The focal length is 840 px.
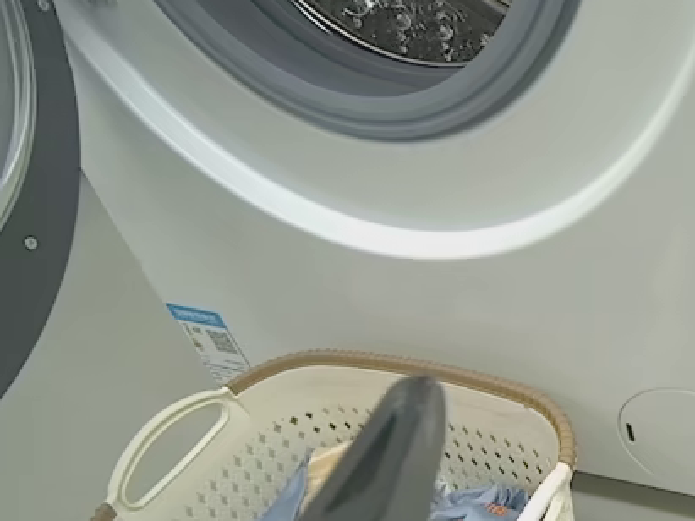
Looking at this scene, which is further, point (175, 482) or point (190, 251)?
point (190, 251)

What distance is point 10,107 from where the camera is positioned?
0.543 metres

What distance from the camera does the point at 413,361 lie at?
570 millimetres

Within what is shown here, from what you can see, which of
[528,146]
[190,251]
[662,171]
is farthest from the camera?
[190,251]

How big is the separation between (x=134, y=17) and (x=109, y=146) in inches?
3.86

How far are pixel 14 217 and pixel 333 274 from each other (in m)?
0.182

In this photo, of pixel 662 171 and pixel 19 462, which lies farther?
pixel 19 462

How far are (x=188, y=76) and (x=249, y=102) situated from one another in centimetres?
4.6

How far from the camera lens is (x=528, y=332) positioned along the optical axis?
505 mm

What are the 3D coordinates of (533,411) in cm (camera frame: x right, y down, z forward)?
(11.0, 9.1, 49.6)

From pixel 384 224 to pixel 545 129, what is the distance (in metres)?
0.143

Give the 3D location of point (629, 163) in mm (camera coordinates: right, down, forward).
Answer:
(139, -51, 411)

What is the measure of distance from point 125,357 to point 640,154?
685 millimetres

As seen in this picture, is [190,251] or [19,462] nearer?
[190,251]

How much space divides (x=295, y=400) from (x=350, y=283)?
9.9cm

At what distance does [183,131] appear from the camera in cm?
62.0

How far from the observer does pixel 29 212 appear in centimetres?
55.0

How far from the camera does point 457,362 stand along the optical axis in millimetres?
558

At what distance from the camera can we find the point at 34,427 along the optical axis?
0.900m

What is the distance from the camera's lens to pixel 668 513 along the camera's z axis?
0.540 metres

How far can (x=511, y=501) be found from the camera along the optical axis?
52.7 cm

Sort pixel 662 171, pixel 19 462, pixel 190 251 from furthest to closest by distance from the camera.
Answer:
1. pixel 19 462
2. pixel 190 251
3. pixel 662 171

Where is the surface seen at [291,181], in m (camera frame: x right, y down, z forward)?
(-0.034, -0.051, 0.594)
